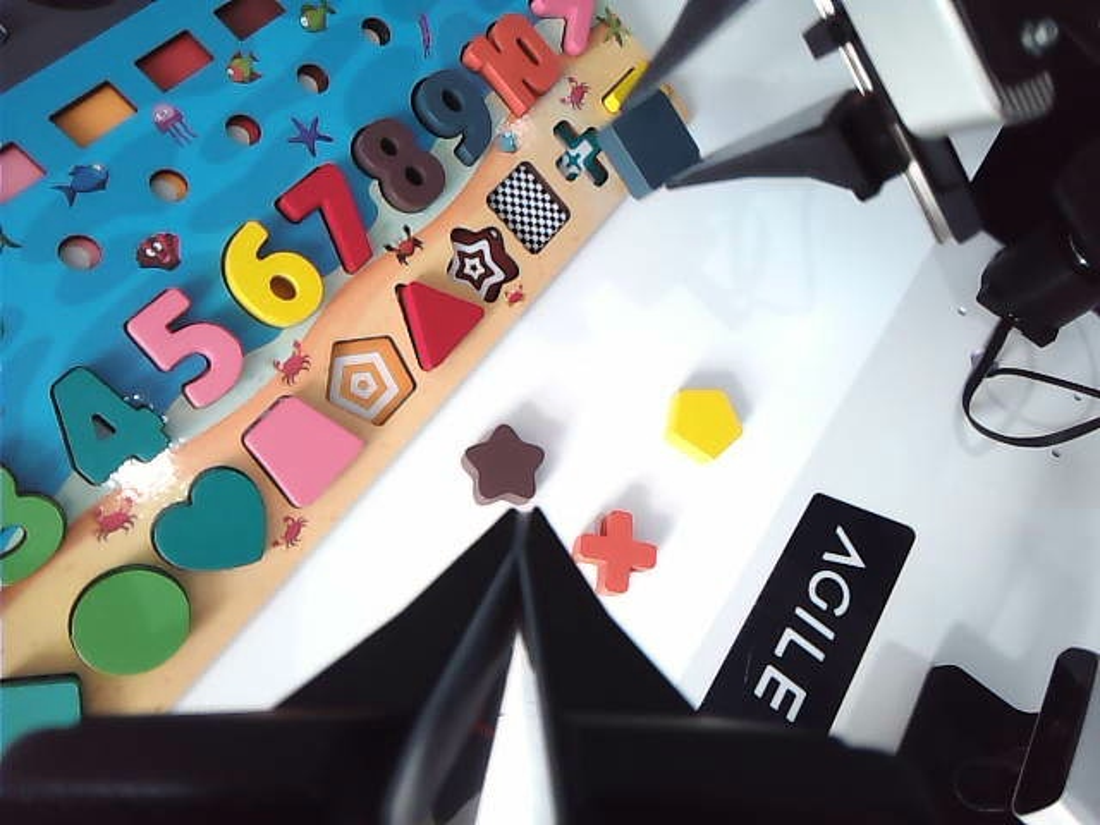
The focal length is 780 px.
the brown star block @ (x=506, y=464) width across: 0.035 m
